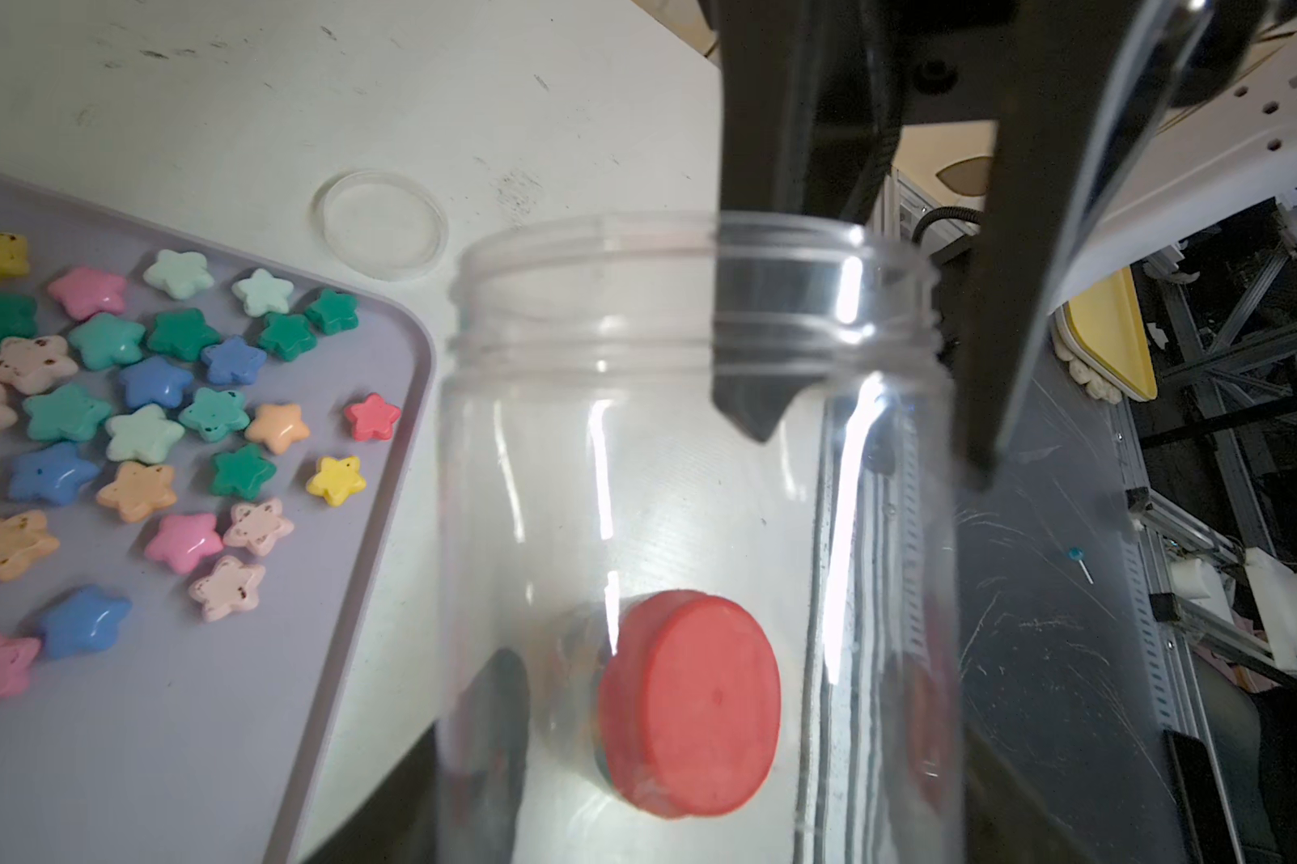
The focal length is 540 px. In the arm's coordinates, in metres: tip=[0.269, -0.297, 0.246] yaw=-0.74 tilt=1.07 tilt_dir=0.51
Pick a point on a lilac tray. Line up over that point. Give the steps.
Lilac tray: pixel (154, 751)
Spot straight below the gripper: (477, 697)
Gap right in the image ≈ -0.115 m
Gap up in the image ≈ -0.018 m
Image right, in the arm's axes = (cos(yaw), sin(yaw)) = (cos(-0.74), sin(-0.74)) = (0.738, -0.674)
Image up, in the arm's axes = (-sin(yaw), cos(yaw)) = (0.674, 0.738)
Move = gap right · image right + gap up · image up = -0.115 · (0.738, -0.674) + (-0.018) · (0.674, 0.738) = (-0.097, 0.064) m
Goal = tip + move = (0.269, -0.297) + (-0.097, 0.064) = (0.172, -0.233) m
Length of the move = √((-0.097)² + 0.064²) = 0.116 m
Already lined up (within 0.02 m)? 0.116 ≥ 0.02, so no
